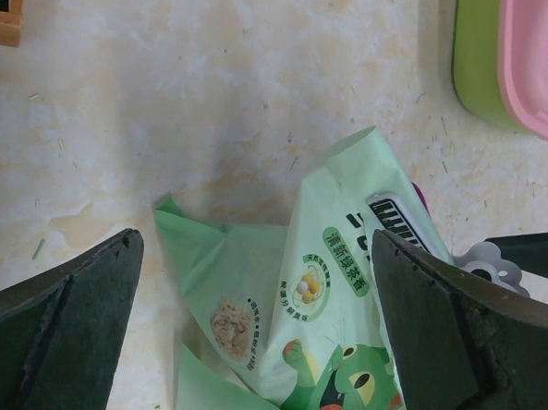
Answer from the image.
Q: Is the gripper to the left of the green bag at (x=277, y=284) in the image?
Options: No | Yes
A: Yes
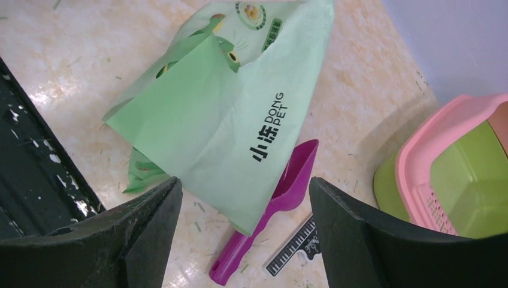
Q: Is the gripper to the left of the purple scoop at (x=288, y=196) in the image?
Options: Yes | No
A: Yes
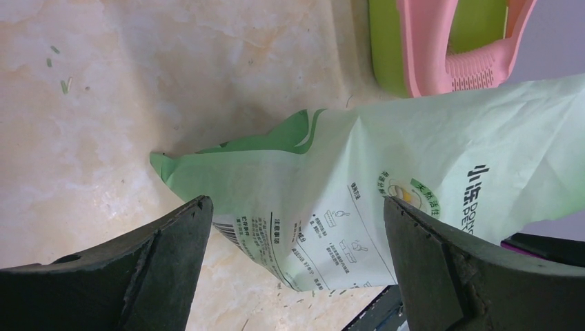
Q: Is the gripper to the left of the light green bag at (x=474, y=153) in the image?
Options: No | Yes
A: Yes
